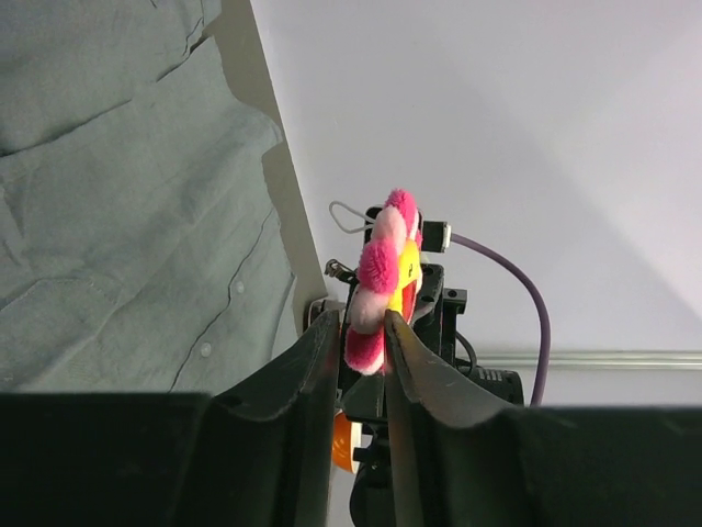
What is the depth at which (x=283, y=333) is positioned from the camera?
1.839 feet

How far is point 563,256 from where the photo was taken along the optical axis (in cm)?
77.7

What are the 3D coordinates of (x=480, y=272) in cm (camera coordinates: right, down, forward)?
(24.1, 1.6, 82.9)

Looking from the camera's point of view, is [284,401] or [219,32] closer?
[284,401]

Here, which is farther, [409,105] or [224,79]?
[409,105]

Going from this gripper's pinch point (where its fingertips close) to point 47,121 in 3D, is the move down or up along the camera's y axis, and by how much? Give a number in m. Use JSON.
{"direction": "up", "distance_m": 0.088}

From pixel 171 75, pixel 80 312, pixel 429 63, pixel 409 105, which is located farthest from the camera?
pixel 409 105

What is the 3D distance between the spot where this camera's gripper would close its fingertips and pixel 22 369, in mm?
143

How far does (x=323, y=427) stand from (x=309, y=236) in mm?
663

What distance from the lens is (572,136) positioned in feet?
1.985

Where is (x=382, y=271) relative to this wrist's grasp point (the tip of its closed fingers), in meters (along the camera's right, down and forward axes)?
(0.007, -0.017, -0.010)

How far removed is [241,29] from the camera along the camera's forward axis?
458 mm

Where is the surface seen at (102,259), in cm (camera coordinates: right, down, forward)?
(-13.8, -0.3, 23.2)

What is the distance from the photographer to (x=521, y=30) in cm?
51.0

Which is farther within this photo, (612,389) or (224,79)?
(612,389)

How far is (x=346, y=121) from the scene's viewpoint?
0.615 meters

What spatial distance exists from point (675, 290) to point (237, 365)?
0.838m

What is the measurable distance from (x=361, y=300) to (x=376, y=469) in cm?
21.5

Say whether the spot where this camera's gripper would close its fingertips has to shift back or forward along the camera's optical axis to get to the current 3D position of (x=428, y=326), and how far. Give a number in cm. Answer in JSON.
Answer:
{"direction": "forward", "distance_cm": 11.0}

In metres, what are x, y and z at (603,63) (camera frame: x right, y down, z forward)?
(0.309, -0.251, 0.529)

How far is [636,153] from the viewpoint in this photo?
0.614 meters

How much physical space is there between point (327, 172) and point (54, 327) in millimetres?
528

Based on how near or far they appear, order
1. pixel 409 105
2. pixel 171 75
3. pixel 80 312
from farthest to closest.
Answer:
1. pixel 409 105
2. pixel 171 75
3. pixel 80 312

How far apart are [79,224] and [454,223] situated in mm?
608

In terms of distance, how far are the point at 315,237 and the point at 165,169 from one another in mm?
488

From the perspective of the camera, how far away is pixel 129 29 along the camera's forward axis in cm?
26.1

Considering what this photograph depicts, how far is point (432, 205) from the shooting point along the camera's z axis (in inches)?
28.11
